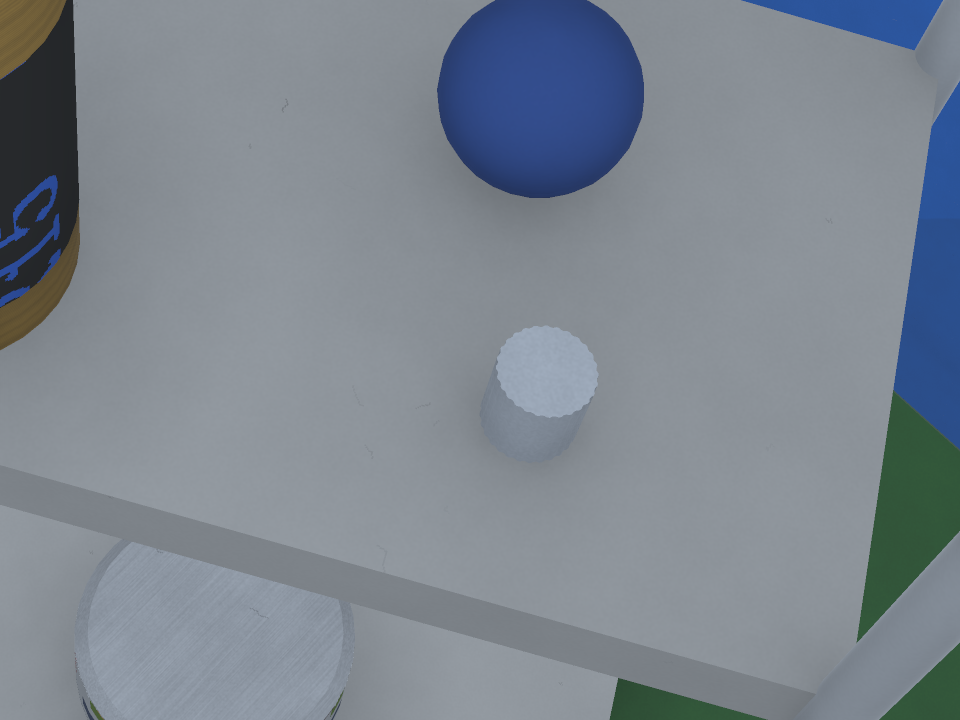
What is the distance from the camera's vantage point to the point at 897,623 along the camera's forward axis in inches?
12.63

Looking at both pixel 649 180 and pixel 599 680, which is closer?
pixel 649 180

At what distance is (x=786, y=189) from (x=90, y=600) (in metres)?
0.288

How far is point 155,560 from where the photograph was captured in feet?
2.023

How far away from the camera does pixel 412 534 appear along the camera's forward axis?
361 millimetres

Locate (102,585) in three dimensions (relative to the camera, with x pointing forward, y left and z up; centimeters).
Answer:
(61.0, 11.5, -6.8)

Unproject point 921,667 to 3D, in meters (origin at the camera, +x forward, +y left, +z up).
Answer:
(0.325, -0.072, -0.050)

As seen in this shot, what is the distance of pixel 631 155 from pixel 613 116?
3.6 centimetres

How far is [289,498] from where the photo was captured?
0.360 meters

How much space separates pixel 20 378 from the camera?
363 millimetres

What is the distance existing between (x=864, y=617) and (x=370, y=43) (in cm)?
36.7

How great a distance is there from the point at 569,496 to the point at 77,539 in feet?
1.054

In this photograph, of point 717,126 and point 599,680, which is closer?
point 717,126

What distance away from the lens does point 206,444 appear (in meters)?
0.363

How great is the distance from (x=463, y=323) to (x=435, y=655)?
0.289m

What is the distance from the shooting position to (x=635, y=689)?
67.8cm

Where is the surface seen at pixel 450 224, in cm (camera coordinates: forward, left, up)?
(39.3, 0.6, 2.7)

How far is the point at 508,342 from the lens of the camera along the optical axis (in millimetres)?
361

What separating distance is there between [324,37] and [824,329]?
0.384ft

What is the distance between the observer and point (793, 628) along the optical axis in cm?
36.4
